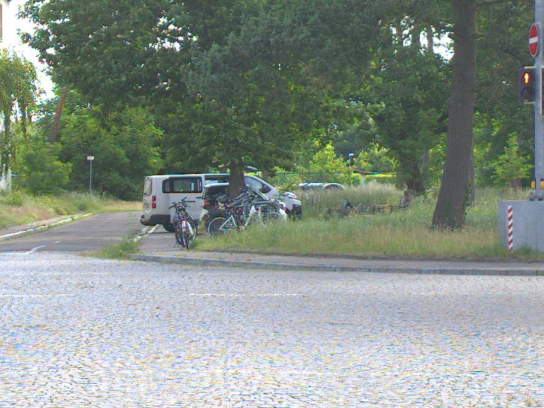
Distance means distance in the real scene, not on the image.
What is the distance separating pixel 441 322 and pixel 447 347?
10.7 ft

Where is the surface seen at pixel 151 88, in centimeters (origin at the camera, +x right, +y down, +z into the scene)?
(-333, -317, 5624)

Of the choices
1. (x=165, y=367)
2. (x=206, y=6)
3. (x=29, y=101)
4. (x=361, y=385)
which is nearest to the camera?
(x=361, y=385)

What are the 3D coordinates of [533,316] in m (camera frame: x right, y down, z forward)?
(2.91, 1.25, 22.67)

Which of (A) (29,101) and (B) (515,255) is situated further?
(A) (29,101)

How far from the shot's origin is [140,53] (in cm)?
5671

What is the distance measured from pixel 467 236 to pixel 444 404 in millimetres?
28469

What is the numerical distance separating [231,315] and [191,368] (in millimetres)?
6236

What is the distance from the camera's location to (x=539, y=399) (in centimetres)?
1435

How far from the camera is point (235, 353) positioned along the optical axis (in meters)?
17.6

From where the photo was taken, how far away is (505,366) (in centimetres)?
1674

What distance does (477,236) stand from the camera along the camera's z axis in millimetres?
42712

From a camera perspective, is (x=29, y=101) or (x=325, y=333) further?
(x=29, y=101)

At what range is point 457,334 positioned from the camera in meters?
20.0

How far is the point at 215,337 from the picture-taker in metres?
19.5

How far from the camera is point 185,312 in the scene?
23031mm

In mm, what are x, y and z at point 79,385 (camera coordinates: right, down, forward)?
(-1417, 1331, 14963)

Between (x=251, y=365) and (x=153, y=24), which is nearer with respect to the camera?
(x=251, y=365)

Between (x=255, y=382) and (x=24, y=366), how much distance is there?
2223 millimetres

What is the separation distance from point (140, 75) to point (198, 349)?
3812 centimetres

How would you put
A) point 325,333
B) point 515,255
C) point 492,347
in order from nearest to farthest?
point 492,347 < point 325,333 < point 515,255

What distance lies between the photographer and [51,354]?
17575 mm

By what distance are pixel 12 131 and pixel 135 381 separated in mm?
53847
